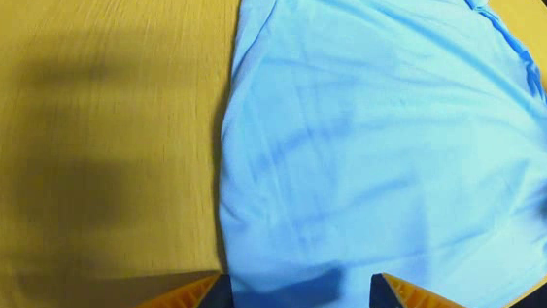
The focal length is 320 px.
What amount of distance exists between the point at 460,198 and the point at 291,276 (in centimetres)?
13.1

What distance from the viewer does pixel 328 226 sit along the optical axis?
166mm

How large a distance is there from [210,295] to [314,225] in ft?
0.231

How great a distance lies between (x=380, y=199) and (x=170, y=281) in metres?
0.130

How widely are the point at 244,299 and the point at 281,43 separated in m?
0.183

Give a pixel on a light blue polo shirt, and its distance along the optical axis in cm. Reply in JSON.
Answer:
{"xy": [386, 118], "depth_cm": 19.7}

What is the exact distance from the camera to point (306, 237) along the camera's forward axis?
0.161m

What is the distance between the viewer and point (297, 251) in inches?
6.22

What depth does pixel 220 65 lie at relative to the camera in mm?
190

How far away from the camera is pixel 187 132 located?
0.560 ft

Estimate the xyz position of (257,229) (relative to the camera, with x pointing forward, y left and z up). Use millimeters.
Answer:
(158, 9, -45)

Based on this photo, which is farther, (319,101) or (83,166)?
(319,101)

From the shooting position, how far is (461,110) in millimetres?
217

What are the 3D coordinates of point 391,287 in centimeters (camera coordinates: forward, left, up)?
(12.3, -5.2, -7.0)

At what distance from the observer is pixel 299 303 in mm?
149

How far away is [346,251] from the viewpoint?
163 millimetres

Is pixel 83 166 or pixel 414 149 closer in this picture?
pixel 83 166

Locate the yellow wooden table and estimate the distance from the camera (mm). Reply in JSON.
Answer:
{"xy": [74, 77], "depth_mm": 167}
